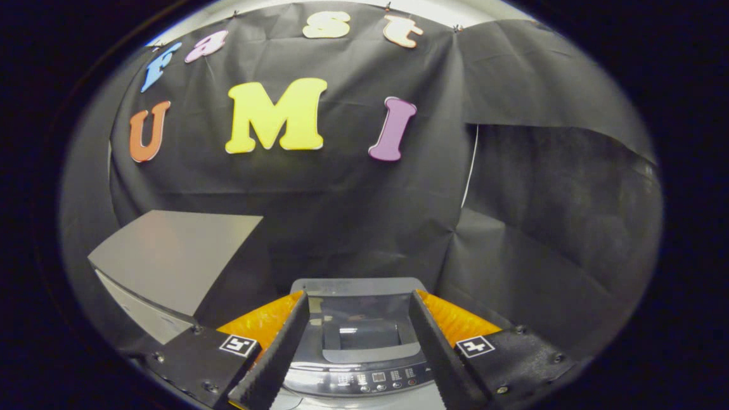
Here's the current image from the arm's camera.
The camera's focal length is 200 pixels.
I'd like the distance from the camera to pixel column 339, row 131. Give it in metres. Approximately 0.534 m
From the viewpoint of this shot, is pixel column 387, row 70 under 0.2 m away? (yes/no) No
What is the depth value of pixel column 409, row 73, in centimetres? Approximately 50.2 cm
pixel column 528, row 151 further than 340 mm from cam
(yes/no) Yes
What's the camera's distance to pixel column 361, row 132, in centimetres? Approximately 54.7 cm
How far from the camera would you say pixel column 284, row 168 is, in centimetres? Approximately 53.5 cm
